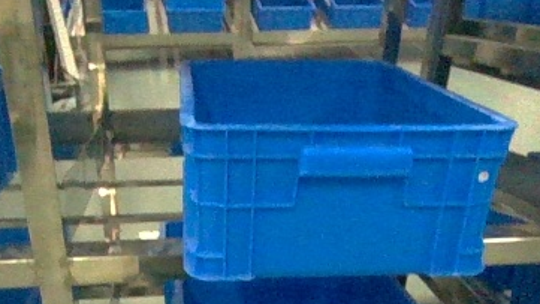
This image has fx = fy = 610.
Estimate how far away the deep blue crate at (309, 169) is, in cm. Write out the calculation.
True size: about 30.7 cm
Edge pixels: (184, 169), (498, 169)
Apparent size = 498 - 184 = 314 px
Depth = focal length * true size / apparent size = 610 * 30.7 / 314 = 59.6 cm
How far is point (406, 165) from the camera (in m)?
0.556
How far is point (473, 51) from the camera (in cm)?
116.0
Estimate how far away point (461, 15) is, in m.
1.263
